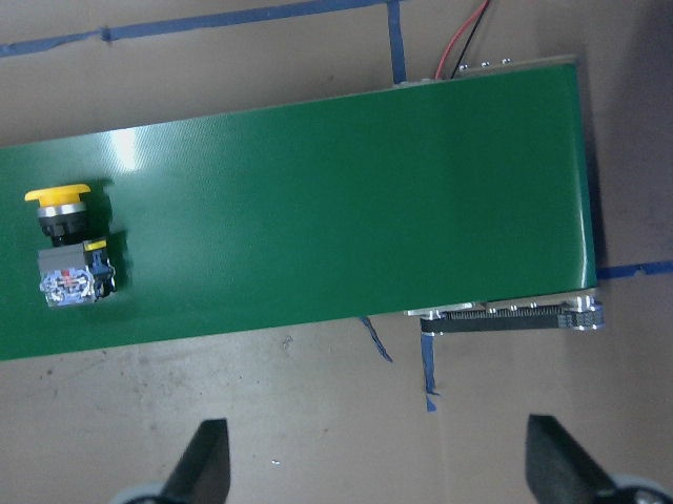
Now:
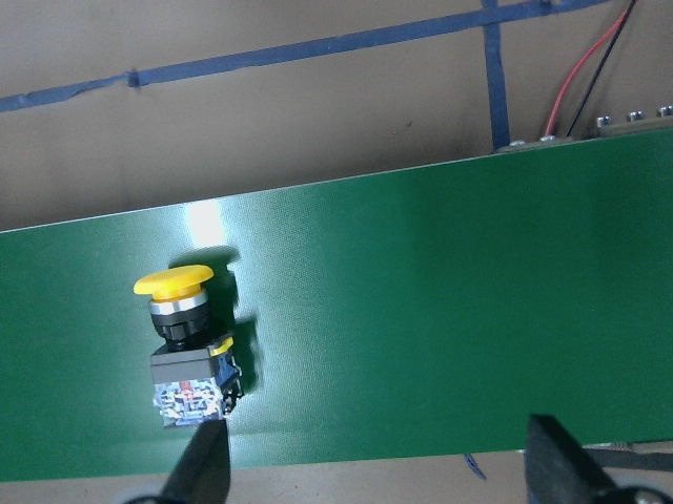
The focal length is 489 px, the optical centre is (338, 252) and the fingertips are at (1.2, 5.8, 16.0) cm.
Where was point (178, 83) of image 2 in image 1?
[144, 39]
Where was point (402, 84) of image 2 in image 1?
[325, 46]
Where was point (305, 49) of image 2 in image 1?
[249, 15]
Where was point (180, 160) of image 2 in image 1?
[144, 103]
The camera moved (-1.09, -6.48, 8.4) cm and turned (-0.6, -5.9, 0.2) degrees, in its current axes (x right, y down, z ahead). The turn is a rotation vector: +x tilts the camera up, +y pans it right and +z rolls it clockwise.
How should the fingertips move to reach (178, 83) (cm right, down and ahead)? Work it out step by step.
Match in image 1: (144, 39)
Lens distortion: small
Corrected for the turn = (144, 39) rotated by (0.6, 5.9, -0.2) degrees = (199, 41)
Shift in y = 41 - 83 = -42 px
Pixels from centre = 41 - 252 = -211 px
Depth = (focal length × move down - pixels from centre × move ahead) / shift = (489 × (-6.48) - (-211) × 8.4) / (-42) = (-3168.72 - (-1772.4)) / (-42) = -1396.32 / (-42) = 33.2 cm
Right of the camera = (x - centre x) × depth / focal length = (178 - 338) × 33.2 / 489 = -10.9 cm
Down from the camera = (y - centre y) × depth / focal length = (83 - 252) × 33.2 / 489 = -11.5 cm
Offset = (right, down, depth) - fingertips = (-10.9, -11.5, 33.2) - (1.2, 5.8, 16.0) = (-12.1, -17.3, 17.2) cm
Between the fingers? no
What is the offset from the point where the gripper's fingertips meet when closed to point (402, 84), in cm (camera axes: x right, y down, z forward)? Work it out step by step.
Match in image 1: (325, 46)
Lens distortion: small
Corrected for the turn = (325, 46) rotated by (0.6, 5.9, -0.2) degrees = (375, 39)
Shift in y = 39 - 84 = -45 px
Pixels from centre = 39 - 252 = -213 px
Depth = (focal length × move down - pixels from centre × move ahead) / shift = (489 × (-6.48) - (-213) × 8.4) / (-45) = (-3168.72 - (-1789.2)) / (-45) = -1379.52 / (-45) = 30.7 cm
Right of the camera = (x - centre x) × depth / focal length = (402 - 338) × 30.7 / 489 = 4.0 cm
Down from the camera = (y - centre y) × depth / focal length = (84 - 252) × 30.7 / 489 = -10.5 cm
Offset = (right, down, depth) - fingertips = (4.0, -10.5, 30.7) - (1.2, 5.8, 16.0) = (2.8, -16.3, 14.7) cm
Between the fingers? no
